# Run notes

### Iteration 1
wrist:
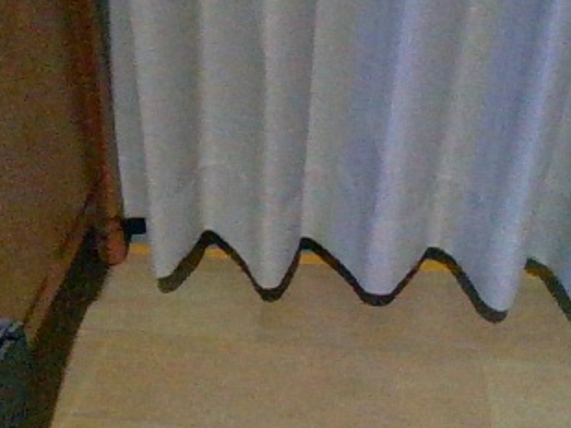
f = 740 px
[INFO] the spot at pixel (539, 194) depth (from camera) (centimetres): 81

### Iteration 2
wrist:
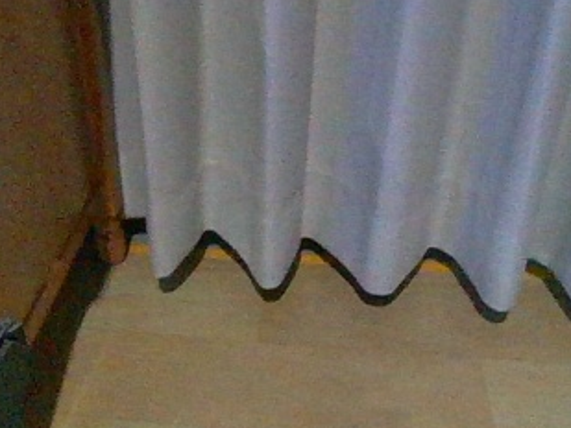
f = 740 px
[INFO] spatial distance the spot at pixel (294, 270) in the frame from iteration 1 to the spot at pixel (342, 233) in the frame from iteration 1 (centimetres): 10

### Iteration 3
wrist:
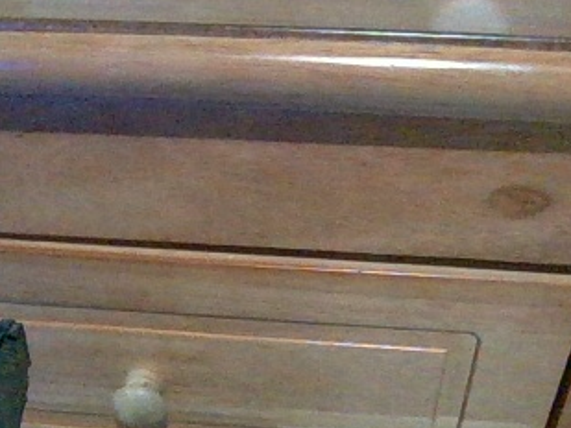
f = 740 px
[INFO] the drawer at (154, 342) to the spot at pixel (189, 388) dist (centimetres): 3
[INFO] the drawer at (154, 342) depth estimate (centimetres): 32
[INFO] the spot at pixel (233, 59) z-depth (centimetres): 24
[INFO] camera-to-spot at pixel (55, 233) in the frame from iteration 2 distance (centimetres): 72
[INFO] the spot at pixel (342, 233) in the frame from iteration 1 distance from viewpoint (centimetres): 92
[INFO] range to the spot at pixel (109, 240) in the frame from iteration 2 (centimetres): 98
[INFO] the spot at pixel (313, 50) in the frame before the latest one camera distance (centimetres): 78
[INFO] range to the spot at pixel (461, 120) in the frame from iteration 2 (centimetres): 83
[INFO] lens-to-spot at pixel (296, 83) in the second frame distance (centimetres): 78
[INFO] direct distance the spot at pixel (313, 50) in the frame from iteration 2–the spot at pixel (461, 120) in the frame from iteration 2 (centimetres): 19
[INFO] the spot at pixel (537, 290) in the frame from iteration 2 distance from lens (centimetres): 95
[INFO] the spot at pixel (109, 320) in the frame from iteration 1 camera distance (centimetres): 91
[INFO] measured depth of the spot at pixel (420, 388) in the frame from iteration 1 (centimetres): 82
